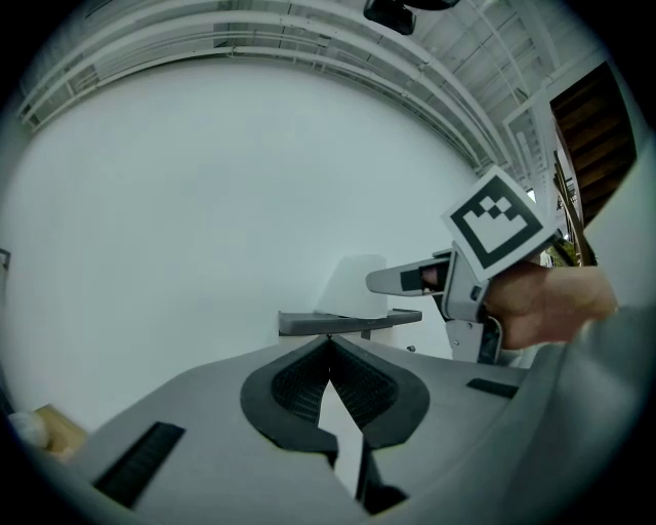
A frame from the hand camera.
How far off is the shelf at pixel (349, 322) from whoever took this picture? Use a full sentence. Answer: The distance from the camera to the shelf at pixel (349, 322) is 27.1 cm.
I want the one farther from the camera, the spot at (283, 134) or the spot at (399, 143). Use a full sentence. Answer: Seen from the camera, of the spot at (283, 134) and the spot at (399, 143) the further one is the spot at (399, 143).
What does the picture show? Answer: A fisheye view of a white wall with a small grey ledge holding a pale object, a gripper in front, and a hand holding another device with a patterned marker on the right.
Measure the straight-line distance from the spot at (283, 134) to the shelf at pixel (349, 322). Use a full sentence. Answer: The estimated distance from the shelf at pixel (349, 322) to the spot at (283, 134) is 61.6 cm.
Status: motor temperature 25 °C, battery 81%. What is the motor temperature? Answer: The motor temperature is 25 °C.
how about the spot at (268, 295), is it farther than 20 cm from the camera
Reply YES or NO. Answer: YES
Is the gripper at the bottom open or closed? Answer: Nearly closed
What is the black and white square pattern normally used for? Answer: Visual tracking by a camera
